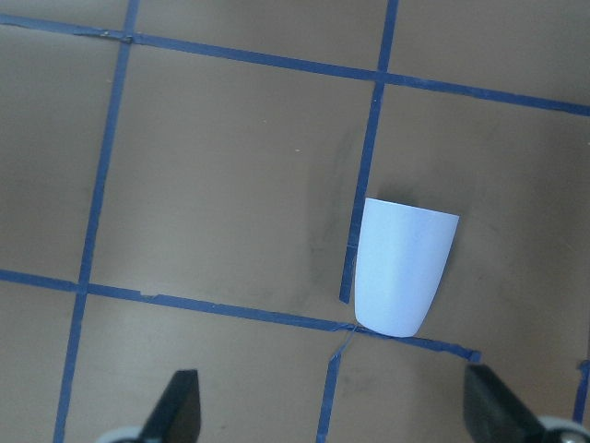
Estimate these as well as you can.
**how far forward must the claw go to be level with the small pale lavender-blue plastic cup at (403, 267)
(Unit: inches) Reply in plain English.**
The gripper's remaining advance to be level with the small pale lavender-blue plastic cup at (403, 267) is 7.0 in.

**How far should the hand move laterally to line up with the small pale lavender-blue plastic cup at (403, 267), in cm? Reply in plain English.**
Measured left/right from the fingertips, the small pale lavender-blue plastic cup at (403, 267) sits 7.0 cm to the right.

